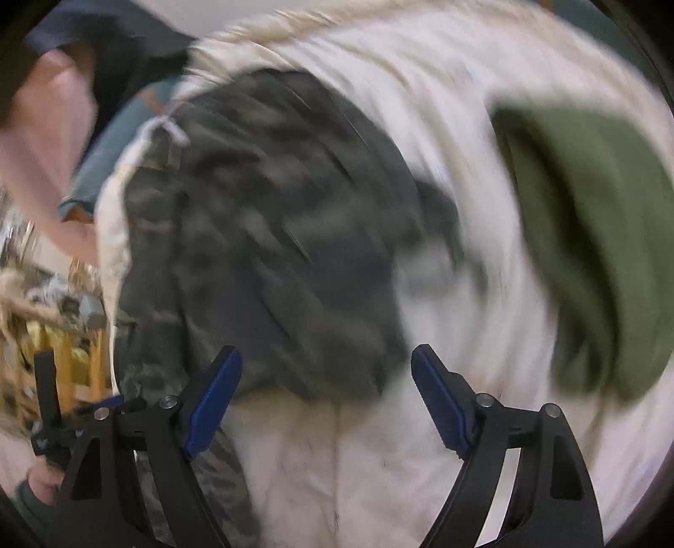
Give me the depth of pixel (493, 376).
14.8 cm.
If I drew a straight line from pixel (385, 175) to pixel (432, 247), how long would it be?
8.3 cm.
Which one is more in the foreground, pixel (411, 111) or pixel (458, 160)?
Pixel (458, 160).
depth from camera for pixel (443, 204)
18.8 cm.
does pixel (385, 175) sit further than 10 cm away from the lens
Yes.
